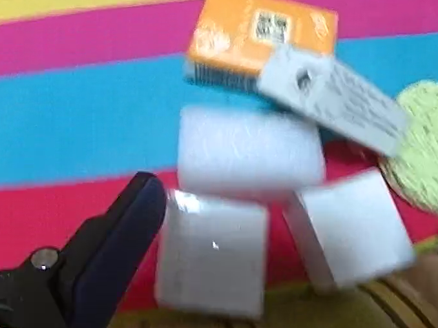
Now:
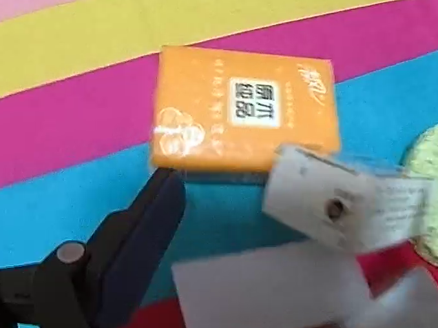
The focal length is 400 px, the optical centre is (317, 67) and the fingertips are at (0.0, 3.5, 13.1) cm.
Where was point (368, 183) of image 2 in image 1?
[330, 63]
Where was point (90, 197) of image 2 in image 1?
[132, 86]
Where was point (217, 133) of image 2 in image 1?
[239, 43]
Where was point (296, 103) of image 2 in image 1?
[302, 34]
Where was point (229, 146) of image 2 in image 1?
[246, 54]
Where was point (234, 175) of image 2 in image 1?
[246, 79]
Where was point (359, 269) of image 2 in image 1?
[319, 148]
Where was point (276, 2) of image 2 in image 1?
out of view
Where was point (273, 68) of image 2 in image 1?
[290, 7]
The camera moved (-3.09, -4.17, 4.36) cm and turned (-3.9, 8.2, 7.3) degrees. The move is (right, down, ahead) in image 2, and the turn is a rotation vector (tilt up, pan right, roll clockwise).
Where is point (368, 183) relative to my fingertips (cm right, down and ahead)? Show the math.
Same point in image 1: (330, 63)
Lens distortion: small
Without the rotation = (330, 63) rotated by (3.9, -8.2, -7.3) degrees = (270, 38)
Parallax in y = 38 - 183 = -145 px
Pixels from centre = 38 - 67 = -29 px
Depth = (focal length × move down - pixels from centre × move ahead) / parallax = (400 × (-4.17) - (-29) × 4.36) / (-145) = (-1668 - (-126.44)) / (-145) = -1541.56 / (-145) = 10.6 cm
Right of the camera = (x - centre x) × depth / focal length = (368 - 317) × 10.6 / 400 = 1.4 cm
Down from the camera = (y - centre y) × depth / focal length = (183 - 67) × 10.6 / 400 = 3.1 cm
Offset = (right, down, depth) - fingertips = (1.4, 3.1, 10.6) - (0.0, 3.5, 13.1) = (1.4, -0.4, -2.5) cm
Between the fingers? yes
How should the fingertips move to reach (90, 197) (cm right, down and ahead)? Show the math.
Same point in image 1: (132, 86)
Lens distortion: too large to triangulate
Estimated depth ≈ 13.6 cm
Right of the camera ≈ -9.2 cm
Down from the camera ≈ 5.3 cm
Offset = (right, down, depth) - fingertips = (-9.2, 5.3, 13.6) - (0.0, 3.5, 13.1) = (-9.2, 1.8, 0.5) cm
Between the fingers? no
